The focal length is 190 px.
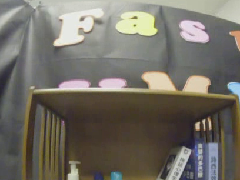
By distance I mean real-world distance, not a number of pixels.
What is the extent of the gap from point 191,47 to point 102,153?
2.612 ft

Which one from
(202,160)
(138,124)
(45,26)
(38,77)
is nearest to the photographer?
(202,160)

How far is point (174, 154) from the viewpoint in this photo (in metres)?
0.614

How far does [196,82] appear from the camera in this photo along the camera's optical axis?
0.919 meters

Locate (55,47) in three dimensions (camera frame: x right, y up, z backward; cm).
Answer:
(-34.5, 28.3, -100.3)

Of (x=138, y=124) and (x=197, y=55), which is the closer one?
(x=138, y=124)

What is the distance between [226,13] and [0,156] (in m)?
2.164

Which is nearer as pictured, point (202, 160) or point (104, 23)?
point (202, 160)

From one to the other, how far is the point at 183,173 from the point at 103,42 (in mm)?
824

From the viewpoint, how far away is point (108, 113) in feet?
2.130

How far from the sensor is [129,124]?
2.536ft

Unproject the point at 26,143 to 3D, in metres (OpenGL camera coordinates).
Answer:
(-0.222, -0.127, -0.398)

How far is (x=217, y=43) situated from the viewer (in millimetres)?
1058

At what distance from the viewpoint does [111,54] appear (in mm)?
973

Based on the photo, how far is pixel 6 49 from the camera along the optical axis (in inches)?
36.28

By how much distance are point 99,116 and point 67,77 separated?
0.348 metres

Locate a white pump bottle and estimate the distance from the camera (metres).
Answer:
[73, 178], 0.599 metres

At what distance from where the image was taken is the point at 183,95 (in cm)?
47.1

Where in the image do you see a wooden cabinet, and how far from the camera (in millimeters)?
(133, 172), 684 millimeters
